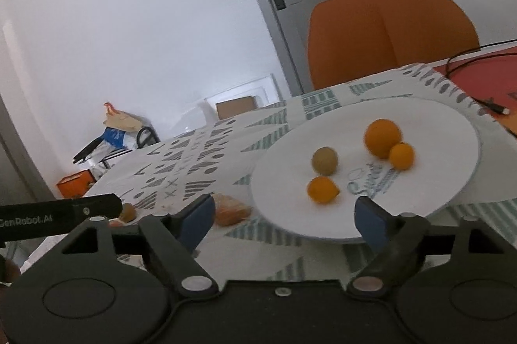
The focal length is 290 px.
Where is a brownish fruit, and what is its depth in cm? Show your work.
Position in the image: (325, 158)
Edges: (311, 161), (337, 161)
Apparent size = 337 - 311 = 26 px
True size ≈ 2.7 cm
Depth = focal length · true size / apparent size = 290 · 2.7 / 26 = 30.1 cm
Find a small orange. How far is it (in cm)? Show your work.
Position in the image: (382, 135)
Edges: (370, 152), (393, 122)
Apparent size = √((393 - 370)² + (152 - 122)²) = 38 px
True size ≈ 3.7 cm
Depth = focal length · true size / apparent size = 290 · 3.7 / 38 = 28.2 cm
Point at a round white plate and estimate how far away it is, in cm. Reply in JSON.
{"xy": [445, 140], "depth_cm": 23.5}
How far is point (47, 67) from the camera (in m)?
1.781
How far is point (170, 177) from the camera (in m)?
0.411
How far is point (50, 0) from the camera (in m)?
1.555
